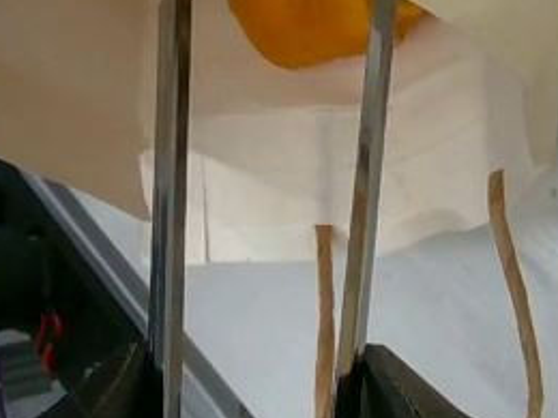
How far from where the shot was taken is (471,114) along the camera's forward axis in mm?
298

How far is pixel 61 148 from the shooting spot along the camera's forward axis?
267 millimetres

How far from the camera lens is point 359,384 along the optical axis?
5.56 inches

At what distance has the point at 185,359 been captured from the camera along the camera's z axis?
42.9 cm

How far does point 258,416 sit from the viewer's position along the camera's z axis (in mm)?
395

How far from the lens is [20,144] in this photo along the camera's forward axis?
0.258 metres

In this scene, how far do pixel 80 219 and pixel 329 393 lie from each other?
0.650ft

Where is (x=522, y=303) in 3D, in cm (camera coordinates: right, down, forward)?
(8.5, 3.3, 29.7)

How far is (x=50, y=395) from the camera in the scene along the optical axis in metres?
0.518

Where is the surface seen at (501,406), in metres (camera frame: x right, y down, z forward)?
(0.080, 0.072, 0.305)

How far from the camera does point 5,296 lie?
0.459m

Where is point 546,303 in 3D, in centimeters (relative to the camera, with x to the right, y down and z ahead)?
(9.2, 3.3, 29.0)

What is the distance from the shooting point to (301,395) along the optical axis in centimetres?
37.4

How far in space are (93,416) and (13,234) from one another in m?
0.398
